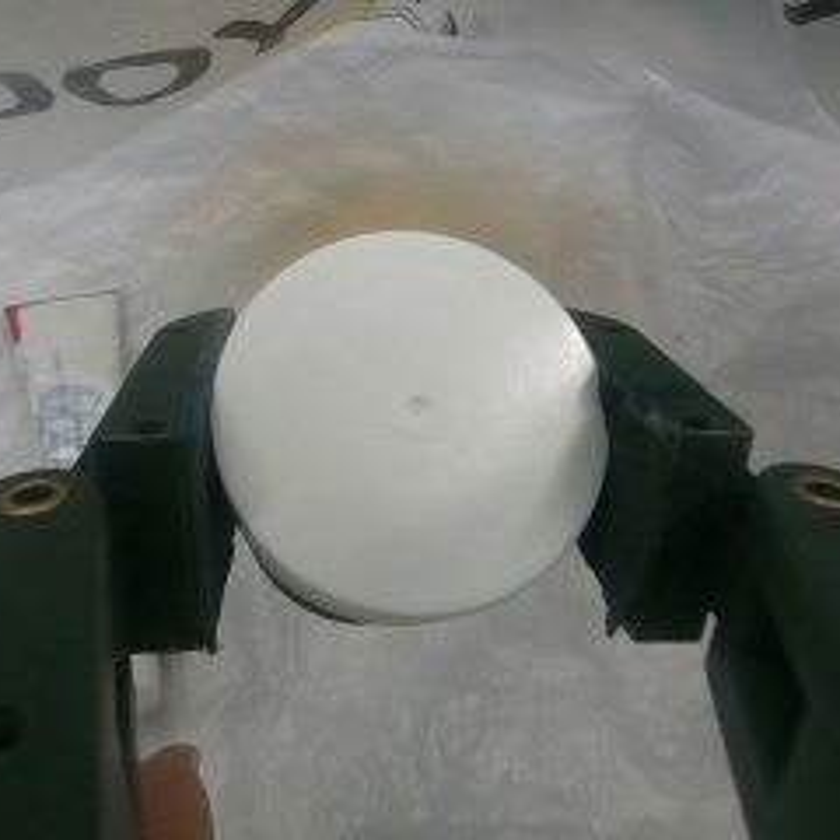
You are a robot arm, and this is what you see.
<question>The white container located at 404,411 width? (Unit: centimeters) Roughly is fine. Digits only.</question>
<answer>4</answer>
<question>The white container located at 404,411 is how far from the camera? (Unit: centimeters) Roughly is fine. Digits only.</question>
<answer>7</answer>
